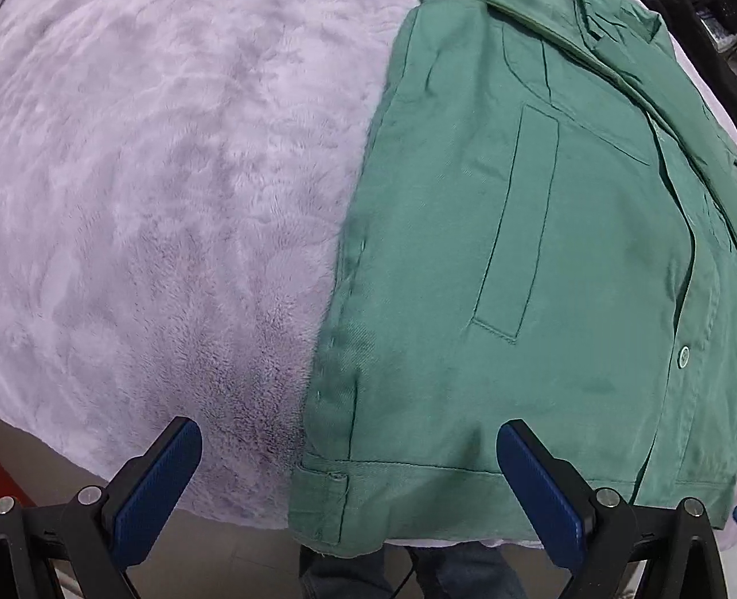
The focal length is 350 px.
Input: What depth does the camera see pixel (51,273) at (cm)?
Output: 11.5 centimeters
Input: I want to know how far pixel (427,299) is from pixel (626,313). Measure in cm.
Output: 12.5 centimeters
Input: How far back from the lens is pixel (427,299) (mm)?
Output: 134 millimeters
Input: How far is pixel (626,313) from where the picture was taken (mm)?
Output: 161 millimeters
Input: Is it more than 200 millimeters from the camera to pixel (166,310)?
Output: No
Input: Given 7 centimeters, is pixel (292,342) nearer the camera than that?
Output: No
